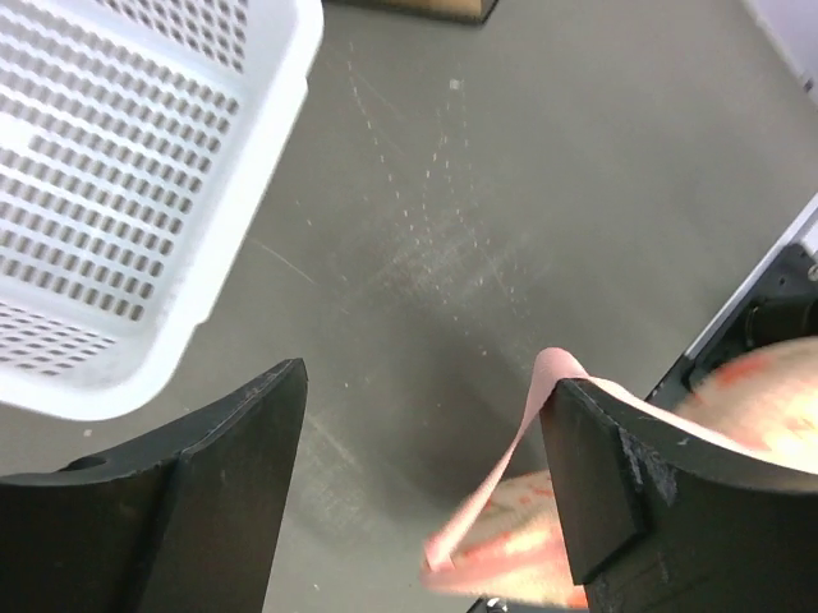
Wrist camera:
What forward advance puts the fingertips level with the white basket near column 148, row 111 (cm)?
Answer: 23.6
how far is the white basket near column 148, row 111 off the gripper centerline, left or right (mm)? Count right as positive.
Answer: -185
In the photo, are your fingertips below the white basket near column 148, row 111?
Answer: yes
